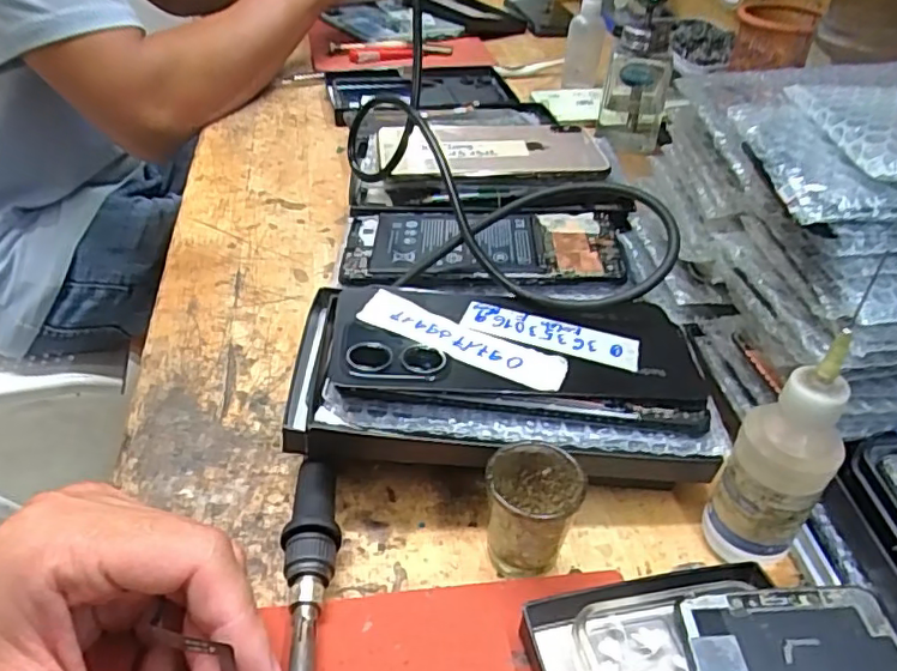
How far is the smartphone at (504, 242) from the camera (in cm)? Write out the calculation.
Edge pixels: (342, 251), (623, 251)
Physical span across the line of sight ≈ 16.8 cm
Span in pixels = 623 - 342 = 281 px
Focal length ≈ 680 px
Depth = focal length × physical span / span in pixels = 680 × 16.8 / 281 = 40.7 cm
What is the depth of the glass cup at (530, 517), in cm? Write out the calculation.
Edge pixels: (536, 441), (536, 576)
Physical span across the line of sight ≈ 5.2 cm
Span in pixels = 576 - 441 = 135 px
Depth = focal length × physical span / span in pixels = 680 × 5.2 / 135 = 26.2 cm
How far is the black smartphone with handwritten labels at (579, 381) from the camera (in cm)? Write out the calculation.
Edge pixels: (334, 327), (699, 372)
Physical span across the line of sight ≈ 16.5 cm
Span in pixels = √((699 - 334)² + (372 - 327)²) = 368 px
Depth = focal length × physical span / span in pixels = 680 × 16.5 / 368 = 30.5 cm
